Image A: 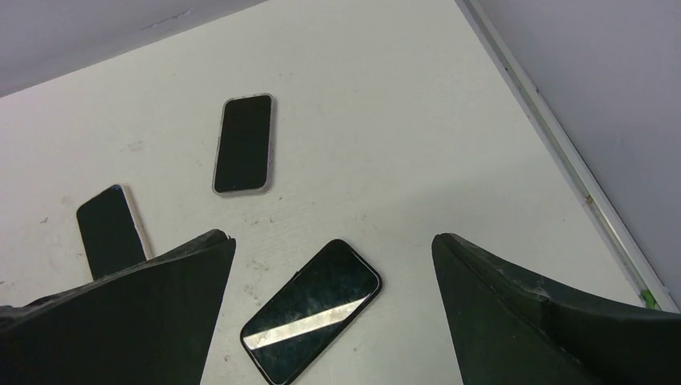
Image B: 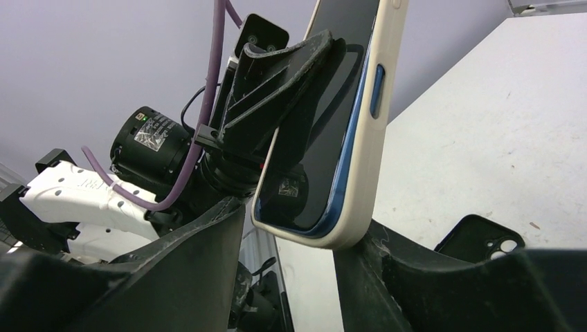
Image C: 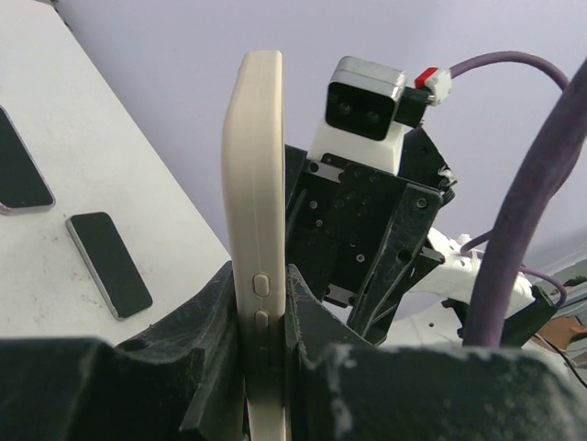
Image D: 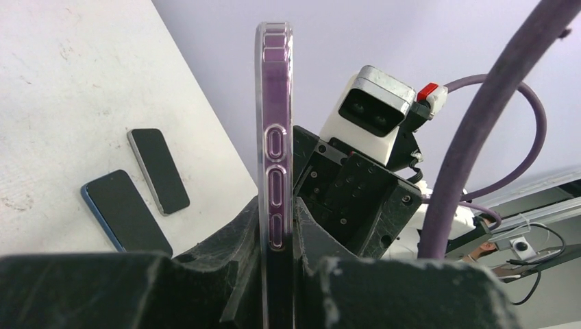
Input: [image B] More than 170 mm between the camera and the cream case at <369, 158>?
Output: No.
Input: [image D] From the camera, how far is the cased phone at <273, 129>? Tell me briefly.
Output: Roughly 90 mm from the viewpoint.
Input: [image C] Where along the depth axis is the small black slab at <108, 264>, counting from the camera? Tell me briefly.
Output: 497 mm or so.
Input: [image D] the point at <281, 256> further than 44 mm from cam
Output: Yes.
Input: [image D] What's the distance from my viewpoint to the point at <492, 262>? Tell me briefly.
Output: Estimated at 768 mm.
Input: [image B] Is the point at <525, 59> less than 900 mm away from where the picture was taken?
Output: Yes.
